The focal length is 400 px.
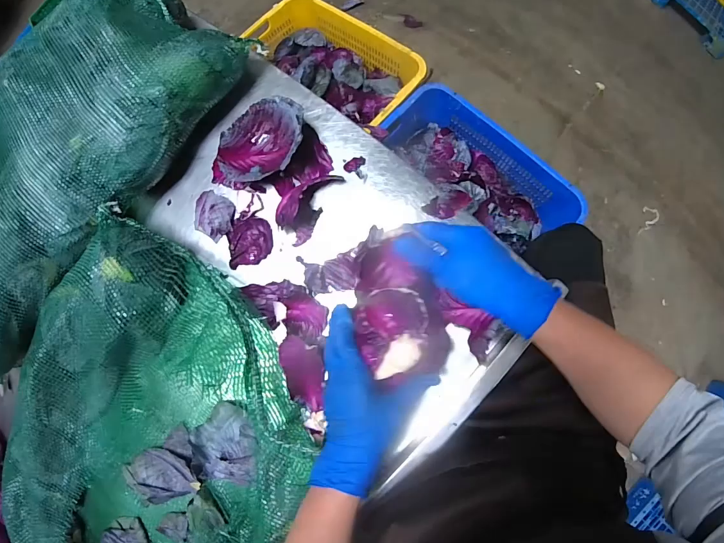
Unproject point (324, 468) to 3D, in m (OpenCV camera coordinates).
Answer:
(-0.039, 0.181, 0.335)

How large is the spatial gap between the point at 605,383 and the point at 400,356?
18.6 centimetres

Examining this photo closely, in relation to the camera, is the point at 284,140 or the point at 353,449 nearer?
the point at 353,449

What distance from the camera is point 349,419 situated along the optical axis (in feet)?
1.121

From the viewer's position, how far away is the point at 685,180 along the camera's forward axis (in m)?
1.355

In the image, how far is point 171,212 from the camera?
1.763ft

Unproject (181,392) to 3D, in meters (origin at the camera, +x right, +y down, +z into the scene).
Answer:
(-0.250, 0.159, 0.480)

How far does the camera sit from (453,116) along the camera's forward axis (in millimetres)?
1131

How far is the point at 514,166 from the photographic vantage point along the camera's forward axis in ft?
3.751

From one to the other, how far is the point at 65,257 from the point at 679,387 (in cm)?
70.5

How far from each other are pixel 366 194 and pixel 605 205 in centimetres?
127.1

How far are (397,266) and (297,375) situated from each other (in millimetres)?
182

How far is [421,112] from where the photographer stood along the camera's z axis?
1.179m

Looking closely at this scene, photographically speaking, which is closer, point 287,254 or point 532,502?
point 532,502

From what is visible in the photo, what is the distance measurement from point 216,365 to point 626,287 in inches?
57.71

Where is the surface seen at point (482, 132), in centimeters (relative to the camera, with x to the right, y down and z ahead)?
(35.3, -42.1, 110.1)

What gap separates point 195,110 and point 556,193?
996 millimetres

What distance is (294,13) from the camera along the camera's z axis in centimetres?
117.9

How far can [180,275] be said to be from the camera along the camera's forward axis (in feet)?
1.463

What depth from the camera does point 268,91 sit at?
54.5 cm
